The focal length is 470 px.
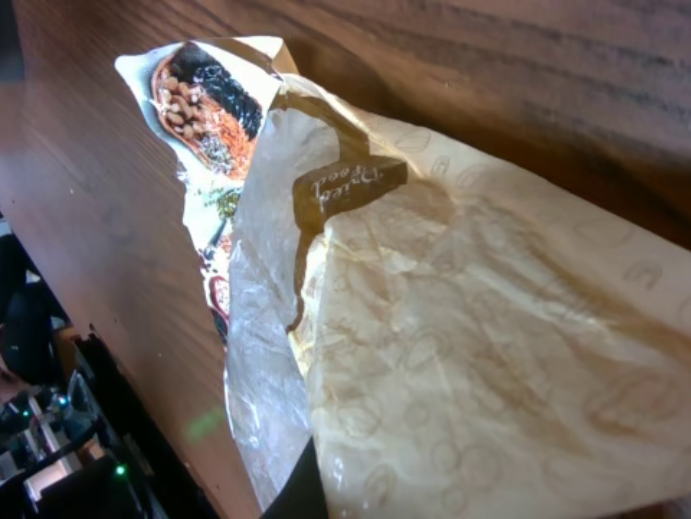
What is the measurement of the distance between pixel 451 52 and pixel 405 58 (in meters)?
0.01

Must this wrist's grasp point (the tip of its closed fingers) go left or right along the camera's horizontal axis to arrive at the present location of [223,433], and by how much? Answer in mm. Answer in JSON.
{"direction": "left", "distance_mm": 79}

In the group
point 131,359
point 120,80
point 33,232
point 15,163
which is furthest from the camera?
point 33,232

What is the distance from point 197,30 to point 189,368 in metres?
0.20

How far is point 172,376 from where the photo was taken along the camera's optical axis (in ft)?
1.08

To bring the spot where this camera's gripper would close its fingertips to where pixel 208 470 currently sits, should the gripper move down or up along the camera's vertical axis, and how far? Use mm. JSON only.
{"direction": "down", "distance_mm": 114}

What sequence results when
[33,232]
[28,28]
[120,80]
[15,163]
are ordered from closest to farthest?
[120,80] < [28,28] < [15,163] < [33,232]

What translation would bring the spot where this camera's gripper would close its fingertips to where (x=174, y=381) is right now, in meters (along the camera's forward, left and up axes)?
(0.234, 0.123, -0.049)

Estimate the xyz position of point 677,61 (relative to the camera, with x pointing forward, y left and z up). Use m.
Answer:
(0.070, -0.054, 0.032)

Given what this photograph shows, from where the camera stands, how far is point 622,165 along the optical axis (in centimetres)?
8.1

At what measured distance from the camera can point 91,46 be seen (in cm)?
25.2

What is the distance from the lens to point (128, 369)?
1.364 ft

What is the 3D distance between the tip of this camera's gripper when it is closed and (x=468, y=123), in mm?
68

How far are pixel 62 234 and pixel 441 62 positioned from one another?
1.450 feet

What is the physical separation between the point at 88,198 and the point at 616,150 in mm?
352

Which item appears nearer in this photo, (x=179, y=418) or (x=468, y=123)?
(x=468, y=123)

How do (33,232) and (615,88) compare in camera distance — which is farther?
(33,232)

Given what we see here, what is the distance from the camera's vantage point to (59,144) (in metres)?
0.36

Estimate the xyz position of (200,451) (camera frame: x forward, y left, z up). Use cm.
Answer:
(33.2, 10.0, -13.4)

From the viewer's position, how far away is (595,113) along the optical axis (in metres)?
0.08

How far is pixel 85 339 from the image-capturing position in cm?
50.6

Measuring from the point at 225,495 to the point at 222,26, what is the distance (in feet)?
0.96

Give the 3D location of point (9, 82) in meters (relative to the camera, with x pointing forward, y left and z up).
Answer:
(0.411, 0.281, 0.148)

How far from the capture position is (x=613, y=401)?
6.8 centimetres

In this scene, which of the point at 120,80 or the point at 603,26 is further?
the point at 120,80

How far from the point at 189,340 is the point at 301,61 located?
19.7 centimetres

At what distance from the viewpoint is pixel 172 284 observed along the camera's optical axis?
0.27m
